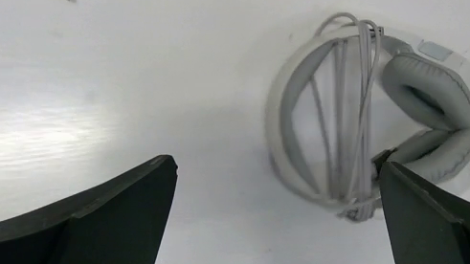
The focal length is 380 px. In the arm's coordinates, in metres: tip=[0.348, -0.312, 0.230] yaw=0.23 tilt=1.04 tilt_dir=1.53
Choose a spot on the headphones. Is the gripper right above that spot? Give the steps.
Headphones: pixel (430, 88)
Going straight down, the gripper lands at: (189, 164)
Offset right in the image: about 0.204 m
Offset up in the image: about 0.072 m
Image right, in the arm's axes = (cos(yaw), sin(yaw)) = (cos(0.23), sin(0.23)) = (0.974, 0.228)
Image up, in the arm's axes = (-sin(yaw), cos(yaw)) = (-0.228, 0.974)
Move = offset right * image right + offset up * image up = 0.204 * (0.974, 0.228) + 0.072 * (-0.228, 0.974) = (0.182, 0.117) m
New position = tip + move = (0.348, -0.312) + (0.182, 0.117) = (0.530, -0.195) m
Length of the move = sqrt(0.182^2 + 0.117^2) = 0.216 m
Lined up (within 0.02 m)? 0.216 >= 0.02, so no
